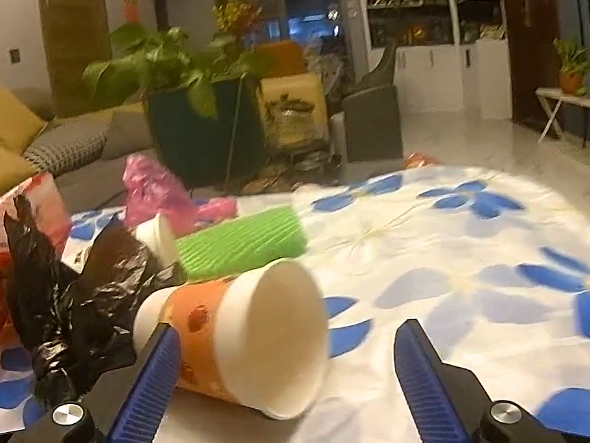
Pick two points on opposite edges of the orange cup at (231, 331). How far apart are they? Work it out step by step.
True size ≈ 5.8 cm
Edge pixels: (218, 279), (251, 408)
Apparent size = sqrt((251 - 218)^2 + (408 - 279)^2) = 133 px
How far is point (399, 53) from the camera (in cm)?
453.6
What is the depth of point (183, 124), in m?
0.58
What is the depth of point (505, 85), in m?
3.85
